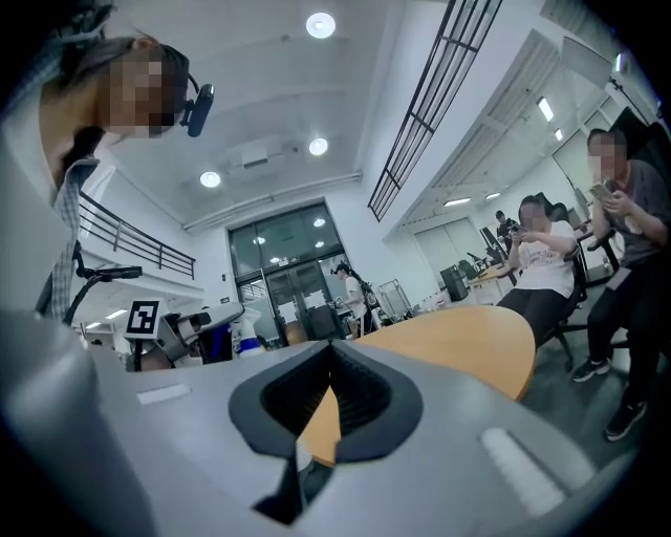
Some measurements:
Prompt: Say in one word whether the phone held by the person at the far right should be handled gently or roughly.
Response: Gently

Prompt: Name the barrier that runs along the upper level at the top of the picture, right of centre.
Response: It is a dark metal railing.

Prompt: What's the range from the camera to the point at pixel <243, 333>, in meters?
Response: 0.22

Prompt: How far are the point at pixel <243, 333> and the surface at <217, 201> from each other, in meters?
Response: 4.65

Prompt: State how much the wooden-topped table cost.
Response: I can't tell what the table cost from the photo.

